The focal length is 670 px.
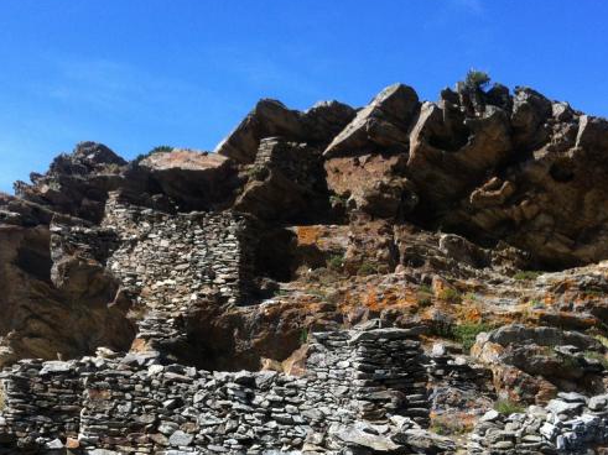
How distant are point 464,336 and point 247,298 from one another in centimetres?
570

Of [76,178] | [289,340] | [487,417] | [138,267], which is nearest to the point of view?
[487,417]

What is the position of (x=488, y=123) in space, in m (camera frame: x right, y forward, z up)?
(5.39, 20.23, 3.06)

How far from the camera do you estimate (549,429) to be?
9.74 metres

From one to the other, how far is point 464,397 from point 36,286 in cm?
1347

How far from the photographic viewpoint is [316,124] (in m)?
23.0

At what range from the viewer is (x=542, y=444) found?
9776mm

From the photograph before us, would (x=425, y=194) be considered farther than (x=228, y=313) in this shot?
Yes

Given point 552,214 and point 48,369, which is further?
point 552,214

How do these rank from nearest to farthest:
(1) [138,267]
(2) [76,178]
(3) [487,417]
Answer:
1. (3) [487,417]
2. (1) [138,267]
3. (2) [76,178]

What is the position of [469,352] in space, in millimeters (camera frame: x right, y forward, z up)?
(3502, 14351, -2666)

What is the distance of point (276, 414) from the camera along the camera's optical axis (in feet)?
33.1

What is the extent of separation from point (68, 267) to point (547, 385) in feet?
43.6

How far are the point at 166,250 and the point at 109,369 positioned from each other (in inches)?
303

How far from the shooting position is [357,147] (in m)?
22.0

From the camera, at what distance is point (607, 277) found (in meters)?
17.1

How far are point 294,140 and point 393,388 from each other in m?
13.5

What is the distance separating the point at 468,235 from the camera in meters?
20.6

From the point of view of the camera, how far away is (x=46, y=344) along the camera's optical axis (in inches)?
775

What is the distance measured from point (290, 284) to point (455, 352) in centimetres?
551

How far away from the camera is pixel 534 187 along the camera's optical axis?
1998 cm

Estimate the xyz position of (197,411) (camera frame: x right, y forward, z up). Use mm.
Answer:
(-1691, 10492, -2919)

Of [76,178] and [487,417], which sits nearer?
[487,417]
